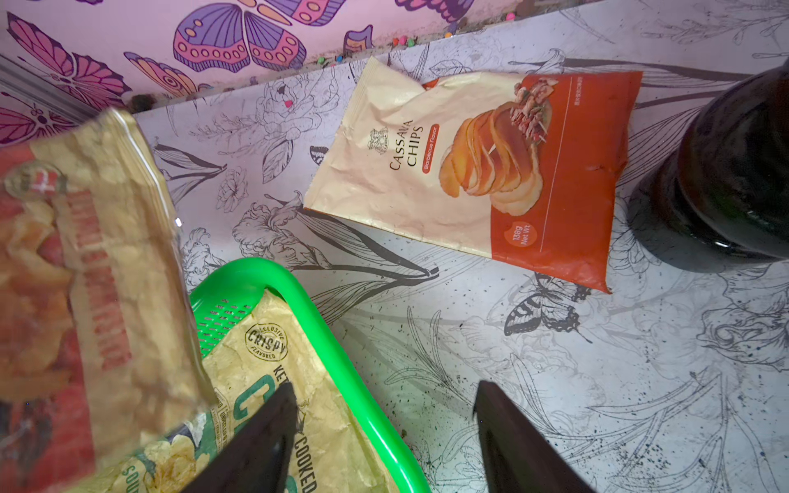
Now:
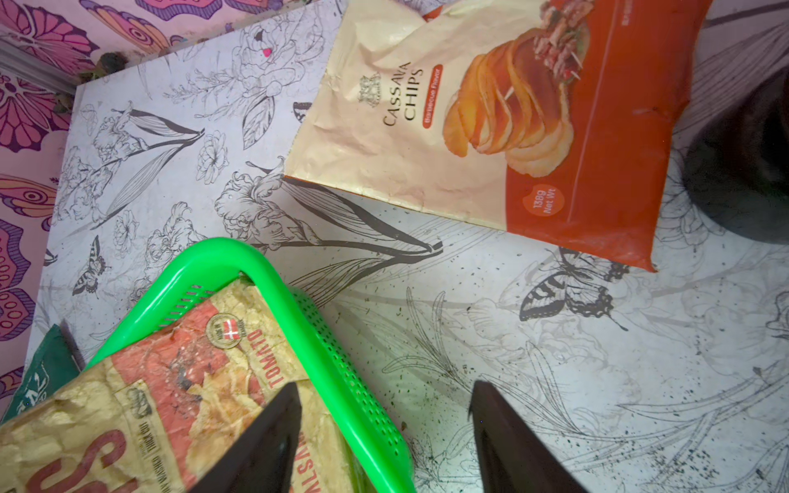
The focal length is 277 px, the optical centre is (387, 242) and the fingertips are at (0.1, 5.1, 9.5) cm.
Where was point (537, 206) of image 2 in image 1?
[516, 238]
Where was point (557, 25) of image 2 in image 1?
[527, 101]
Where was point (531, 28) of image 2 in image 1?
[507, 102]
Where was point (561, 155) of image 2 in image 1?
[534, 199]
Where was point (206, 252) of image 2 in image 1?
[239, 269]
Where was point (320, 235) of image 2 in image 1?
[331, 260]
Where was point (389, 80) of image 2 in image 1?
[395, 133]
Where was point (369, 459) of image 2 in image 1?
[391, 458]
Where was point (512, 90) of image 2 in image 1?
[494, 147]
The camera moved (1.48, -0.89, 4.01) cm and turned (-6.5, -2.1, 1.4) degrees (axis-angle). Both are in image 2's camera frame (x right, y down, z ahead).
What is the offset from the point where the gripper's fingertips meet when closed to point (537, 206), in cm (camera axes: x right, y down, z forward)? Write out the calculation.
In image 1: (516, 238)
Lens distortion: small
Without the rotation = (516, 238) rotated by (6.5, 2.1, -1.4) degrees = (529, 203)
Shift in x = 529 − 537 = -8 px, too small to triangulate
Estimated depth ≈ 19.9 cm
Right of the camera ≈ 10.8 cm
Down from the camera ≈ -2.4 cm
Offset = (right, down, depth) − fingertips = (10.8, -2.4, 19.9) − (0.1, 5.1, 9.5) = (10.7, -7.5, 10.4) cm
Would closing now pinch that exact spot? no
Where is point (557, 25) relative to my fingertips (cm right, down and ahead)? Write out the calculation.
In image 1: (527, 101)
Lens distortion: small
Without the rotation = (527, 101) rotated by (6.5, 2.1, -1.4) degrees = (546, 51)
Shift in y = 51 − 25 = 26 px
Pixels from centre = 51 − 242 = -191 px
Depth = (focal length × move down − pixels from centre × move ahead) ÷ shift = (277 × (-0.89) − (-191) × 4.01) ÷ 26 = (-246.53 − (-765.91)) ÷ 26 = 519.38 ÷ 26 = 20.0 cm
Right of the camera ≈ 12.3 cm
Down from the camera ≈ -14.6 cm
Offset = (right, down, depth) − fingertips = (12.3, -14.6, 20.0) − (0.1, 5.1, 9.5) = (12.2, -19.7, 10.5) cm
Would closing now pinch that exact spot? no
